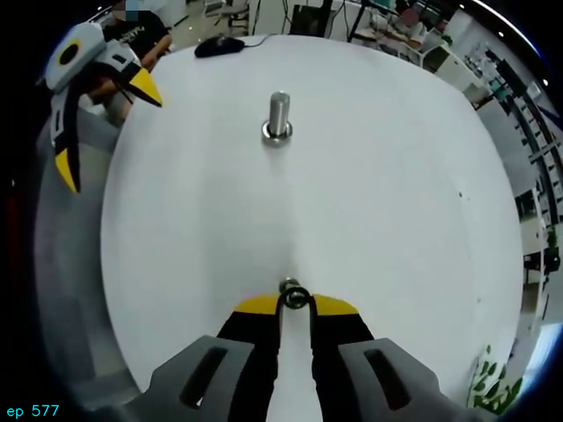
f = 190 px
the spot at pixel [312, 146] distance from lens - 21.3 cm
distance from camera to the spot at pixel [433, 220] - 21.0 cm
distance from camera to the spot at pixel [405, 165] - 22.7 cm
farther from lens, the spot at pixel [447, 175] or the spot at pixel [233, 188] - the spot at pixel [447, 175]
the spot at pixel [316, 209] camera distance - 19.4 cm
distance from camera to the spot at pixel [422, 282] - 18.5 cm
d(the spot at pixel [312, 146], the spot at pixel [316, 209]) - 7.9 cm
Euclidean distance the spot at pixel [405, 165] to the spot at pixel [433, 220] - 9.1 cm
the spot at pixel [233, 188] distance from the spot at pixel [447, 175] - 34.7 cm
